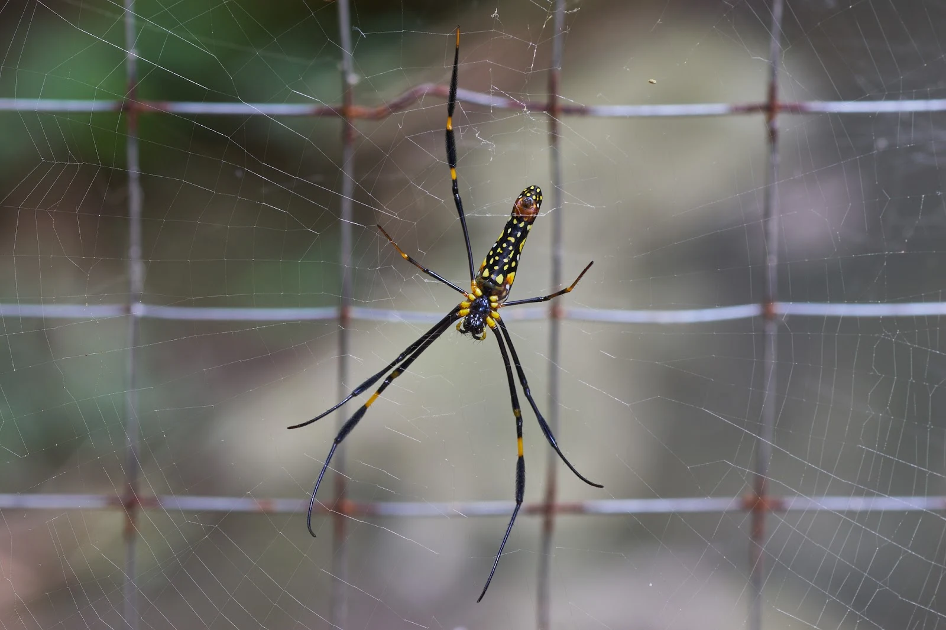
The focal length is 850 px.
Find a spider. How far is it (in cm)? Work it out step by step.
Location: (469, 324)
Opposite edges: (455, 50), (479, 598)
Apparent size = √((479 − 455)² + (598 − 50)²) = 549 px
Physical size ≈ 13.0 cm
Depth = focal length × physical size / apparent size = 850 × 13.0 / 549 = 20.1 cm
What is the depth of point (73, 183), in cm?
25.4
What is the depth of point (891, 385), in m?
0.255
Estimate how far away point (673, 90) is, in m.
0.253
